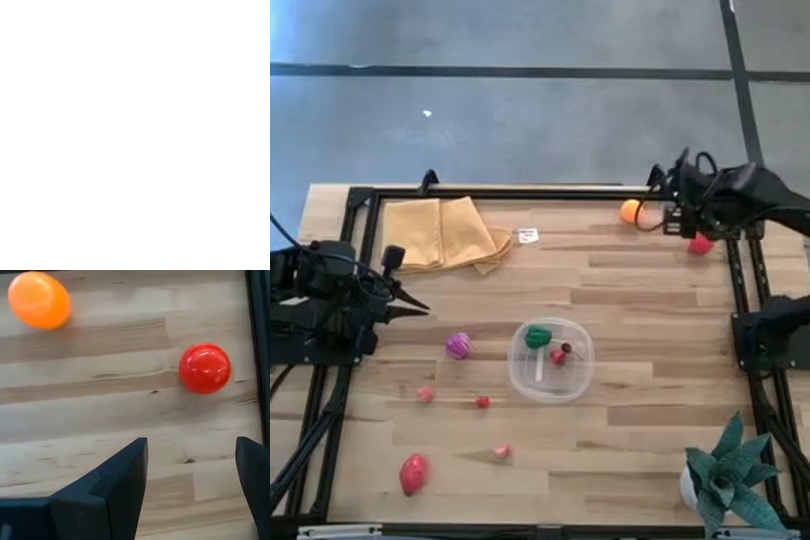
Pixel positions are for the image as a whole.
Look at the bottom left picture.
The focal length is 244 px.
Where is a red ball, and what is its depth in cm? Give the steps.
Pixel: (204, 368)
Endpoints: (178, 368), (231, 368)
Apparent size = 231 − 178 = 53 px
Real size ≈ 5.4 cm
Depth = focal length × real size / apparent size = 244 × 5.4 / 53 = 24.9 cm
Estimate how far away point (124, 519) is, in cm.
7.1
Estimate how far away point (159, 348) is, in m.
0.279
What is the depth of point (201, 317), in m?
0.283
